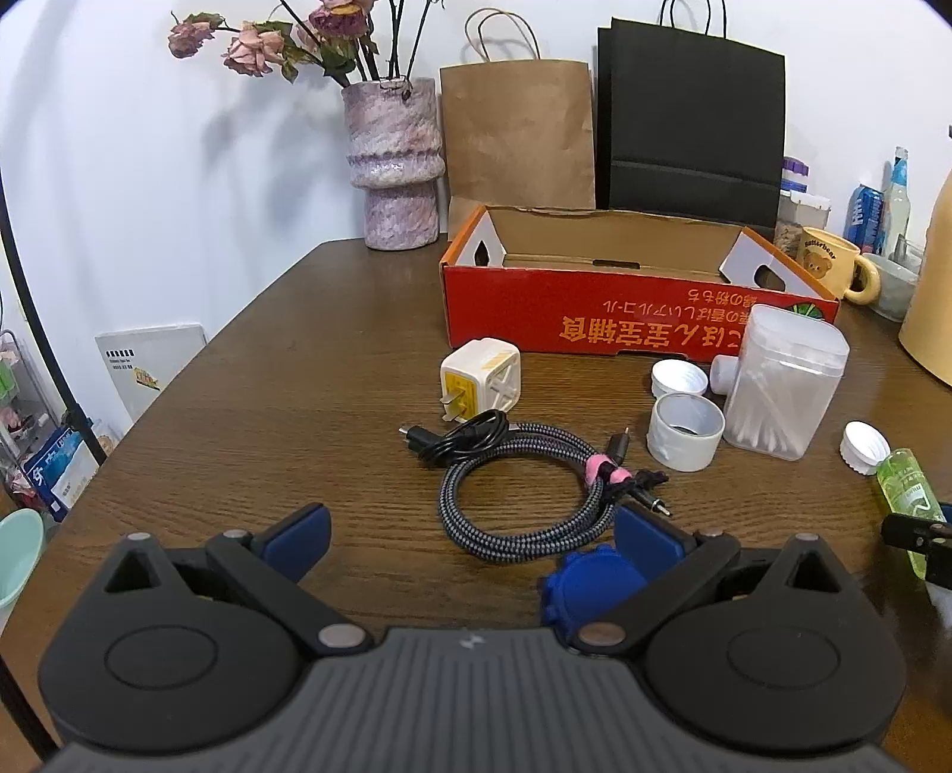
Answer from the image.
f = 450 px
The way the red cardboard box located at <625, 321> must go, vertically in the frame, to land at the black bag located at <694, 113> is up.
toward the black bag located at <694, 113>, the camera-relative depth direction for the white plug adapter: farther
If the black bag located at <694, 113> were picked up and set down at the brown bag located at <518, 131>, it would have traveled across the image to the left.
Measured against the red cardboard box located at <625, 321>, the white plug adapter falls to the left in the image.
depth from camera, the white plug adapter vs the blue ribbed cap located at <592, 586>: farther
